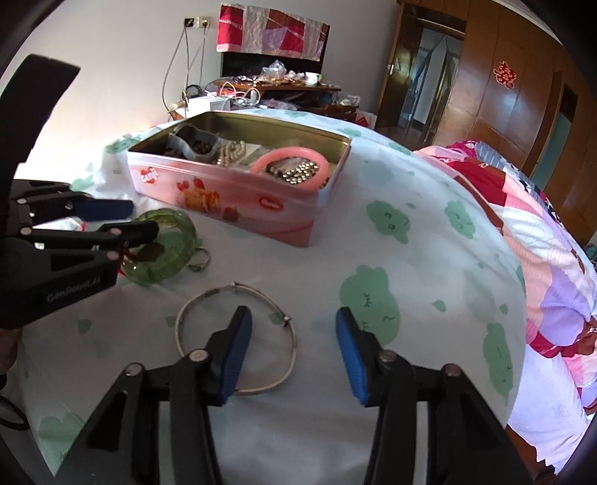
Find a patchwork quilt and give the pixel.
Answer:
(541, 243)

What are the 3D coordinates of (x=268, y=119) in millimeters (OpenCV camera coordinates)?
(-29, -167, 248)

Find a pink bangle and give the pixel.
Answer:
(289, 166)

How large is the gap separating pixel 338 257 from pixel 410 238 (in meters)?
0.082

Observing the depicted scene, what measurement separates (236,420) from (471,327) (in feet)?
0.553

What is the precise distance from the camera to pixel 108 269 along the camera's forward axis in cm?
8.5

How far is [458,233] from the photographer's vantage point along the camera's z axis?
0.206m

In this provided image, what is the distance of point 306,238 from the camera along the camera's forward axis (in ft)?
0.532

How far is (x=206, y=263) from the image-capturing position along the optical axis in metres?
0.148

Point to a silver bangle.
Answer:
[294,344]

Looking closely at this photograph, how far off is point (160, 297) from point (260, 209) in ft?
0.295

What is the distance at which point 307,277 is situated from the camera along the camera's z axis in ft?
0.493

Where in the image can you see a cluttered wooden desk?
(284,90)

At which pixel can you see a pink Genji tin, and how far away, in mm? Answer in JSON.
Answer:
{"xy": [231, 198], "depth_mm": 158}

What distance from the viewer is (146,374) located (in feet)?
0.206

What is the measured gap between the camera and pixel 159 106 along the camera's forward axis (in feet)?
3.396

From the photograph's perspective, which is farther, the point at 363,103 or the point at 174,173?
the point at 363,103

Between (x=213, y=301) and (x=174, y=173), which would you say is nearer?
(x=213, y=301)

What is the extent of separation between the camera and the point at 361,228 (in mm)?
191

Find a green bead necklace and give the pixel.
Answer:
(168, 243)

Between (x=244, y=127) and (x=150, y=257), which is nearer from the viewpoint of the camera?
(x=150, y=257)

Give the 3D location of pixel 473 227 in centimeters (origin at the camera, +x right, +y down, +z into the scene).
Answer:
(22.8, -3.4, 21.8)

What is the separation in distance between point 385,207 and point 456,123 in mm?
2961
